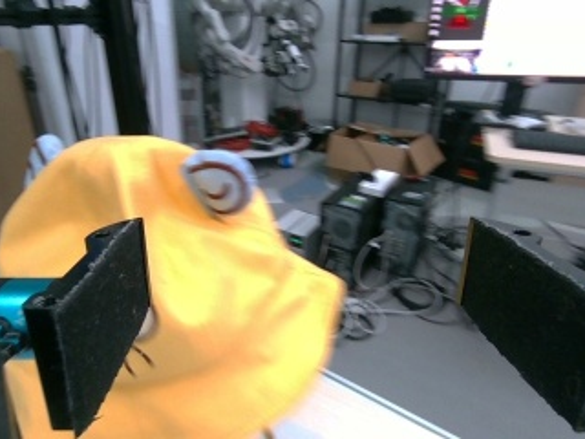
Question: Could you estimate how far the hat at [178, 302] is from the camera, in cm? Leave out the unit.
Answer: 17.9

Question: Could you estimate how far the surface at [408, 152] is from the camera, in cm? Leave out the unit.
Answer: 236.8

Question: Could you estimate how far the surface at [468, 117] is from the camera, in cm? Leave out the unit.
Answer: 252.5

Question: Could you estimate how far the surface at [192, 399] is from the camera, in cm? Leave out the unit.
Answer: 18.6

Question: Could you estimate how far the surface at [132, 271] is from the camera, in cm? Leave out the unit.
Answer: 9.0

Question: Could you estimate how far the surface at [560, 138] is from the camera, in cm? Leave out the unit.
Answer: 122.1

